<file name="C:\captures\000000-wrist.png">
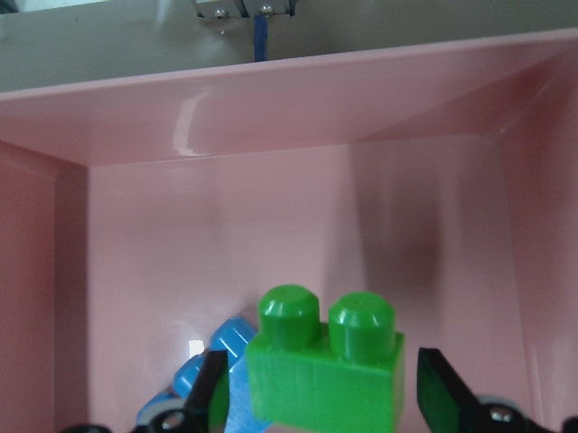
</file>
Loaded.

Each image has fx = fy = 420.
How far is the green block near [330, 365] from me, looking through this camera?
14.3 cm.
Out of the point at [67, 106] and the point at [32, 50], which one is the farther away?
The point at [32, 50].
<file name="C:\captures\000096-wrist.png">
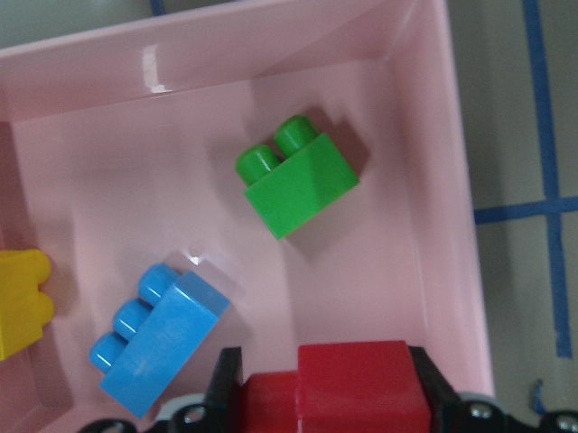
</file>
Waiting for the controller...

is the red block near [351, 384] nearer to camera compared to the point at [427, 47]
Yes.
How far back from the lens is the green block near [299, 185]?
25.7 cm.
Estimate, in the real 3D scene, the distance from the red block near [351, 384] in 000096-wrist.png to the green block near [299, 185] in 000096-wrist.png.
14.9 cm.
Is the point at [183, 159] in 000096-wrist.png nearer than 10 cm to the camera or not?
No.
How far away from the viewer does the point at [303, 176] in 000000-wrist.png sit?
27.9 cm.
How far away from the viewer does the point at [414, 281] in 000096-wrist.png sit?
28.7 cm.
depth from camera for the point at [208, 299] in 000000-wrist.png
27.8 cm.
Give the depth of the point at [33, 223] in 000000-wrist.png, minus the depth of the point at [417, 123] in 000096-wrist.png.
4.5 cm.
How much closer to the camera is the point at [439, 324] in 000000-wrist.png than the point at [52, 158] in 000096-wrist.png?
4.4 cm.
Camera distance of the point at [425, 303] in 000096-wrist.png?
28.6 cm.
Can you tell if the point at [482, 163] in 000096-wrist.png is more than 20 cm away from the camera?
Yes.
